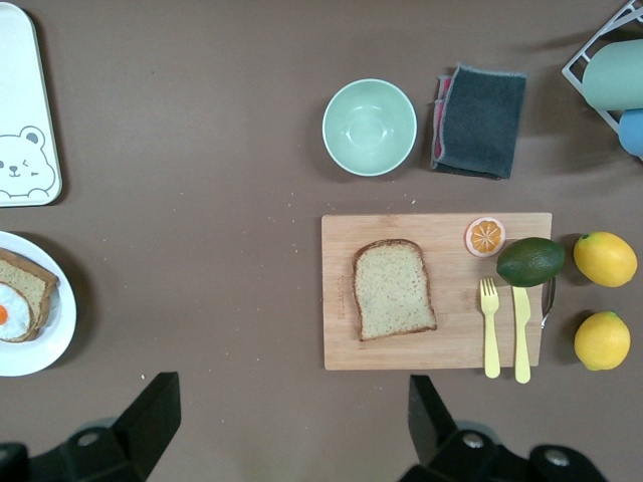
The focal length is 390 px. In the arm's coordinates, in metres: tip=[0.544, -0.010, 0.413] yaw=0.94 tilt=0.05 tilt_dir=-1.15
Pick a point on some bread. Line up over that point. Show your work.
Bread: at (392, 290)
Where the gripper would land: (320, 240)
Gap right in the picture ≈ 0.103 m
Gap up in the picture ≈ -0.070 m
Picture right, in the arm's axes = (cos(yaw), sin(yaw)) = (cos(0.94), sin(0.94)) = (0.590, 0.808)
Picture up, in the arm's axes = (-sin(yaw), cos(yaw)) = (-0.808, 0.590)
Move = gap right · picture right + gap up · picture up = 0.103 · (0.590, 0.808) + (-0.070) · (-0.808, 0.590) = (0.117, 0.042) m
Goal = tip + move = (0.544, -0.010) + (0.117, 0.042) = (0.661, 0.032) m
Length of the move = √(0.117² + 0.042²) = 0.124 m
Lined up before moving (within 0.02 m)? 0.124 ≥ 0.02, so no
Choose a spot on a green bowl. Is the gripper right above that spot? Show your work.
Green bowl: at (369, 126)
Where the gripper would land: (320, 240)
Gap right in the picture ≈ 0.069 m
Gap up in the picture ≈ 0.160 m
Picture right, in the arm's axes = (cos(yaw), sin(yaw)) = (cos(0.94), sin(0.94)) = (0.590, 0.808)
Picture up, in the arm's axes = (-sin(yaw), cos(yaw)) = (-0.808, 0.590)
Move = gap right · picture right + gap up · picture up = 0.069 · (0.590, 0.808) + 0.160 · (-0.808, 0.590) = (-0.089, 0.150) m
Goal = tip + move = (0.544, -0.010) + (-0.089, 0.150) = (0.455, 0.140) m
Length of the move = √((-0.089)² + 0.150²) = 0.174 m
Lined up (within 0.02 m)? 0.174 ≥ 0.02, so no
